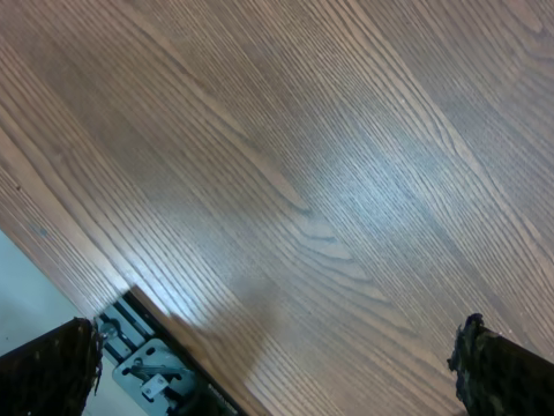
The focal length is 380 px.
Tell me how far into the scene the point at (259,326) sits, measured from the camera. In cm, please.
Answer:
40.9 cm
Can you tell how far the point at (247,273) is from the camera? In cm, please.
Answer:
39.9 cm
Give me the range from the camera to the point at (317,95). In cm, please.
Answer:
37.0 cm
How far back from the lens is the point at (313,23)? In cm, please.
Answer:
36.0 cm
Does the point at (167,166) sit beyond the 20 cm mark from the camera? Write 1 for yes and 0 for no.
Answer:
1
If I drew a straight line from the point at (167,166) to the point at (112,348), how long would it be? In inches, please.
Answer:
7.9 in
